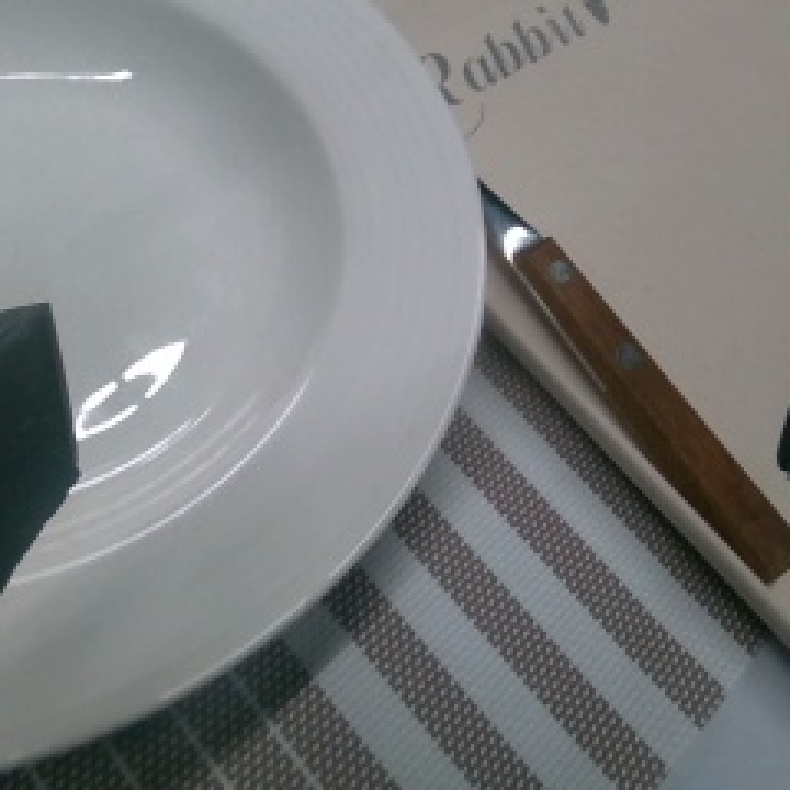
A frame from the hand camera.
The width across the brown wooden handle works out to 1.5 cm.
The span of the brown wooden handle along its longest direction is 9.8 cm.
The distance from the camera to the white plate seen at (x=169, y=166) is 18.7 cm.
